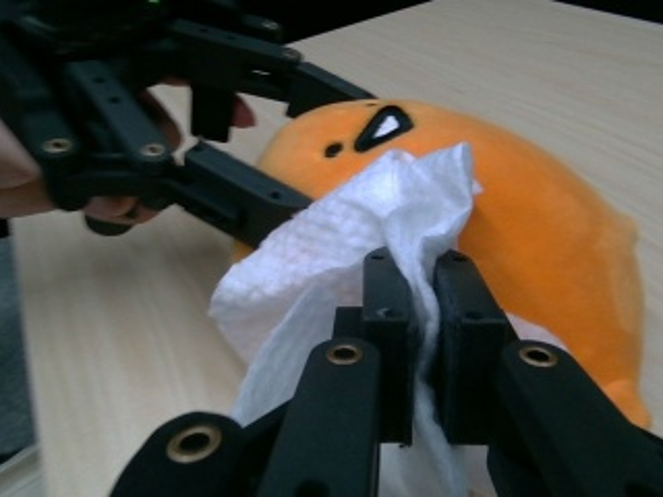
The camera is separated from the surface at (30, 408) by 103.0 centimeters.
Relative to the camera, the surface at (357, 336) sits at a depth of 8.2 centimeters.
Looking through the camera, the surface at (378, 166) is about 10.9 centimeters away.
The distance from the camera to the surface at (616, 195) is 25.3 centimeters.
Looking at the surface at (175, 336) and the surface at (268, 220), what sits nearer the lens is the surface at (268, 220).
